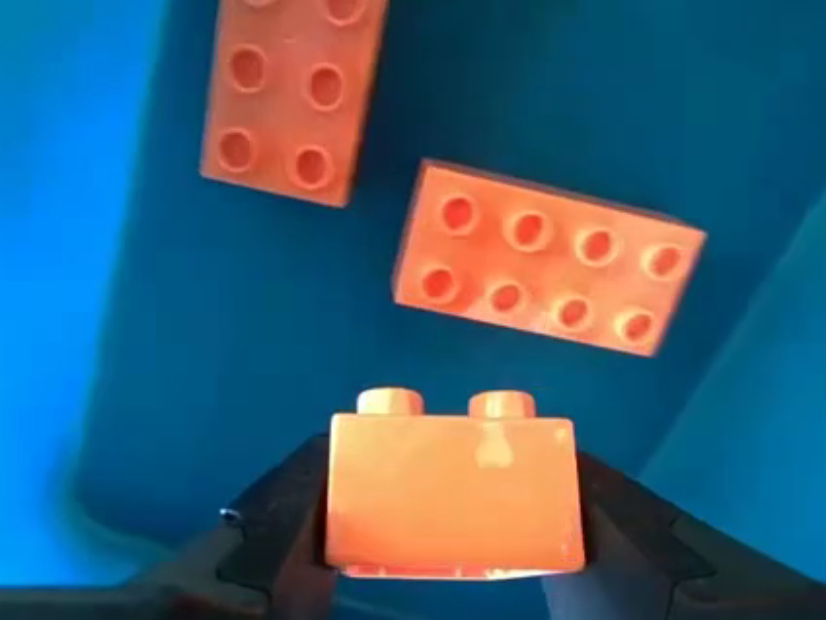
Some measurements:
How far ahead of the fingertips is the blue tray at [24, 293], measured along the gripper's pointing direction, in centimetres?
3.9 centimetres
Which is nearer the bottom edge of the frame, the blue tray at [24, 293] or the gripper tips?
the gripper tips
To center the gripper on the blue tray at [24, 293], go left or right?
left
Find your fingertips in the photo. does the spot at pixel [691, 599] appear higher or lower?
lower
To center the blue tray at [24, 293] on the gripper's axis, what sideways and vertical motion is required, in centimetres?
left by 8.9 centimetres, then up by 2.1 centimetres
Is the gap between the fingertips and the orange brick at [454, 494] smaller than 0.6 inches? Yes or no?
no
